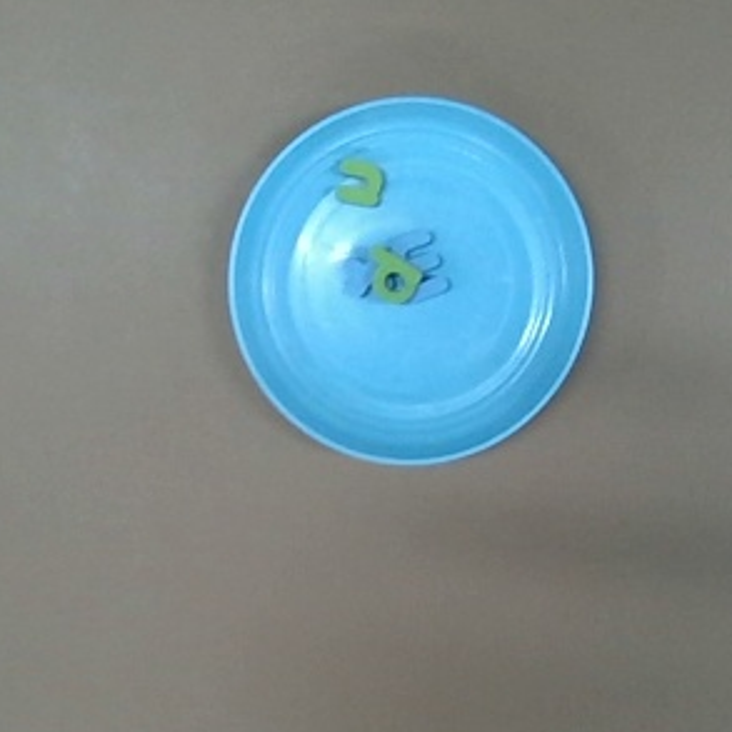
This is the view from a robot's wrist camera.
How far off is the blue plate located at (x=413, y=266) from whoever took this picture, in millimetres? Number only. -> 534
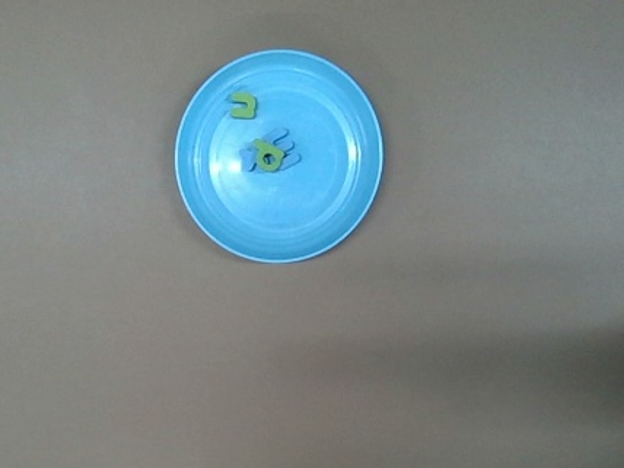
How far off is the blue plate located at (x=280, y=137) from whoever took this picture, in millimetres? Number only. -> 555
